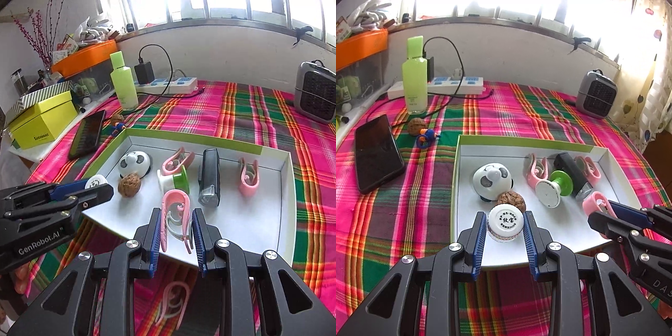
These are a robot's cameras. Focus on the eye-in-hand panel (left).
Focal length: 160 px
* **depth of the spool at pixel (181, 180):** 16.6 cm
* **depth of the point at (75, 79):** 45.4 cm
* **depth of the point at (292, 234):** 9.4 cm
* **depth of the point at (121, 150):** 24.4 cm
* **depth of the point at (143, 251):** 7.4 cm
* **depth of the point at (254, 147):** 17.0 cm
